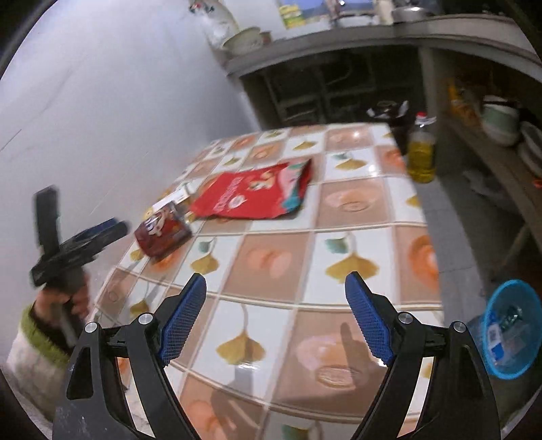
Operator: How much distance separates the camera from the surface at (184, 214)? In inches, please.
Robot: 15.7 inches
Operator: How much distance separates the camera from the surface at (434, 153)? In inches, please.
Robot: 29.5 inches
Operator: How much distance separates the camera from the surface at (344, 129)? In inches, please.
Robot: 16.7 inches
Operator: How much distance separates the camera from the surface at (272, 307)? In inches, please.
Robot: 7.9 inches
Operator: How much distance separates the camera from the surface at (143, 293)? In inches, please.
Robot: 10.8 inches
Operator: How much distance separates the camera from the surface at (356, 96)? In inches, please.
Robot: 43.2 inches
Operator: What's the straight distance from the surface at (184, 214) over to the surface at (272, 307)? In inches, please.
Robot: 11.4 inches
